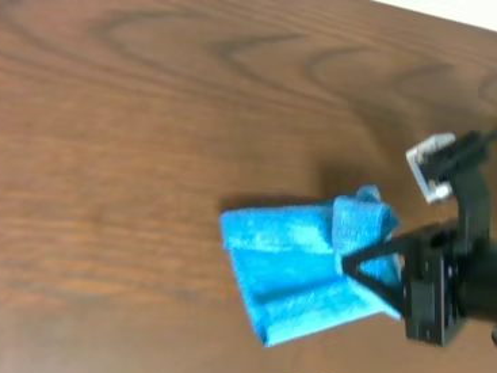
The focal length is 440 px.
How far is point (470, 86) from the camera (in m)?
0.56
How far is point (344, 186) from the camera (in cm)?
47.3
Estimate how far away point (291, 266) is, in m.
0.41
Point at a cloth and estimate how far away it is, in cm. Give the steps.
Pixel: (287, 243)
Edges: (305, 207), (332, 326)
Apparent span = sqrt((332 - 305)^2 + (326 - 207)^2) = 122 px
Real span: about 11.4 cm
Distance from the camera = focal length * real span / apparent span = 440 * 11.4 / 122 = 41.1 cm
